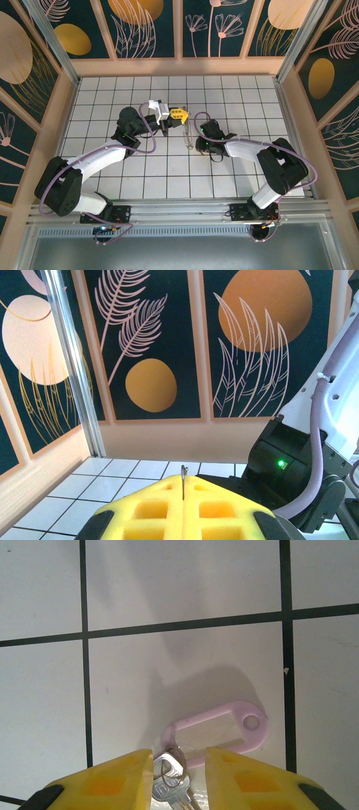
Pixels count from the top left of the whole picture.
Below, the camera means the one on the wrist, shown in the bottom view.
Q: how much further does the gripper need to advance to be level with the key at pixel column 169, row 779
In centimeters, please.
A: 0.9
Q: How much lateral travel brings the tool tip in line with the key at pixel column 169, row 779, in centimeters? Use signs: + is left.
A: 0.4
